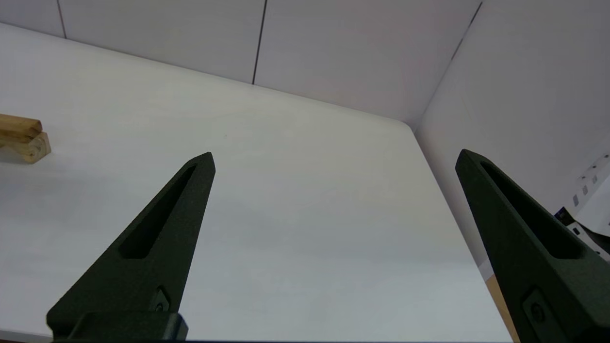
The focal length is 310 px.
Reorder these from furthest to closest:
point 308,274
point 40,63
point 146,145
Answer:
point 40,63 > point 146,145 > point 308,274

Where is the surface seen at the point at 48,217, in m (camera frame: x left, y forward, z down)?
(0.240, 0.291, 0.043)

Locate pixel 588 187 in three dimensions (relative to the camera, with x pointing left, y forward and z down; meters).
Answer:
(-0.275, 0.300, 0.015)

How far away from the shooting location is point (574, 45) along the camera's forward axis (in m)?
0.372

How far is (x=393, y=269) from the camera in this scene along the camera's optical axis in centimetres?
34.5

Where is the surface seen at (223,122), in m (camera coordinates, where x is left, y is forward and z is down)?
(0.133, 0.512, -0.079)

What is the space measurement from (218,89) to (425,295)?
501 mm

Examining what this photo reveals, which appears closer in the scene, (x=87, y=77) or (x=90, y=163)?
(x=90, y=163)

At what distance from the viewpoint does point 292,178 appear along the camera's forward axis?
0.435m

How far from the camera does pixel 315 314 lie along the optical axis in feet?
0.917

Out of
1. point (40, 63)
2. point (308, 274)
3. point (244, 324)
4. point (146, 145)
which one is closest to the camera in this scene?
point (244, 324)

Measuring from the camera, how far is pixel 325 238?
35.7 centimetres

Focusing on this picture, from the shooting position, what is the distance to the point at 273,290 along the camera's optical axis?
0.288m

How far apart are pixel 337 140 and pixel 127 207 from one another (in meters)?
0.354

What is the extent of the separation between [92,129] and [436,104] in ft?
1.955

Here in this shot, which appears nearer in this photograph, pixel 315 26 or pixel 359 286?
pixel 359 286

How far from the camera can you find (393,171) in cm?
52.5

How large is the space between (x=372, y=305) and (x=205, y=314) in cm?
15.5

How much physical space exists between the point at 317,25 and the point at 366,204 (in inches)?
13.81

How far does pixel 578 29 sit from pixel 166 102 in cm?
57.8

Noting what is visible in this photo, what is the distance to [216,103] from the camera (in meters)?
0.563

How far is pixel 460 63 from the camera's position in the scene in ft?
1.920
